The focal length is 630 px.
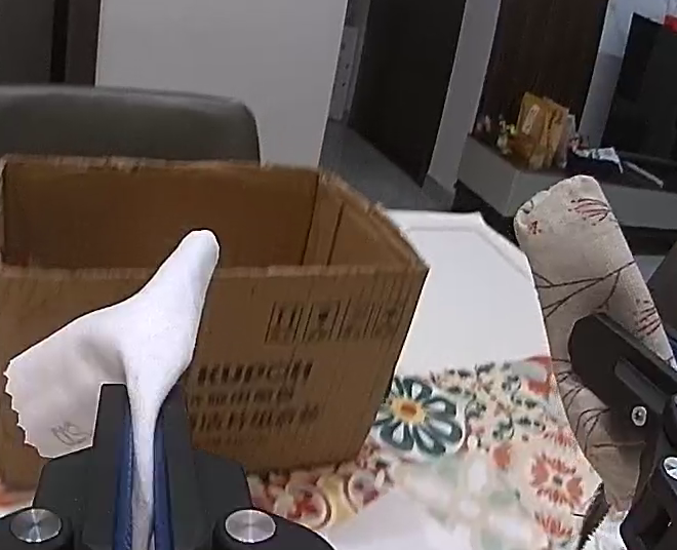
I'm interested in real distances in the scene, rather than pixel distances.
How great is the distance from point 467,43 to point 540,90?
1.301 feet

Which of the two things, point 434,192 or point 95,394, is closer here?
point 95,394

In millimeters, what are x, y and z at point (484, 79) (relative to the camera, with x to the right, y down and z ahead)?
(676, -820, 2631)

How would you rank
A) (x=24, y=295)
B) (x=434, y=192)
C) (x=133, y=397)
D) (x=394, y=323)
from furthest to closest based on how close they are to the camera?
1. (x=434, y=192)
2. (x=394, y=323)
3. (x=24, y=295)
4. (x=133, y=397)

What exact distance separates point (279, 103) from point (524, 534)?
1.282 meters

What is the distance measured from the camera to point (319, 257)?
458 mm

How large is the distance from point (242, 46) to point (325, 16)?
219 millimetres

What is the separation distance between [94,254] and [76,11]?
40.85 inches

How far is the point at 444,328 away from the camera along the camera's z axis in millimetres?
598

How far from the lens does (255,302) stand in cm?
30.4

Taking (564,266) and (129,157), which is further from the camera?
(129,157)

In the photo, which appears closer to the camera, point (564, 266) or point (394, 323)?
point (564, 266)

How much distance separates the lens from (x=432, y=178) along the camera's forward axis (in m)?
3.055

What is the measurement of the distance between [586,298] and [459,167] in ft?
9.023

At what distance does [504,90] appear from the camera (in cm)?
266.3

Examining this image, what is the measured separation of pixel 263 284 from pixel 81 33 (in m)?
1.179

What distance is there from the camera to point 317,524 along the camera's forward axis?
361 millimetres

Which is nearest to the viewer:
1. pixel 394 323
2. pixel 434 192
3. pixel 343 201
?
pixel 394 323

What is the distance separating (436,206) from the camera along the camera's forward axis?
2928 mm

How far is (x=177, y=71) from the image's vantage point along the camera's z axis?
1.357 m

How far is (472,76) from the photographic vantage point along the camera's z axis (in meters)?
2.721

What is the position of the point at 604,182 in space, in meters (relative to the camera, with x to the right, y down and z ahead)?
(1.224, -0.383, 2.648)

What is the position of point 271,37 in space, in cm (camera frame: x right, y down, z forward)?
(-13.7, -55.3, 140.3)
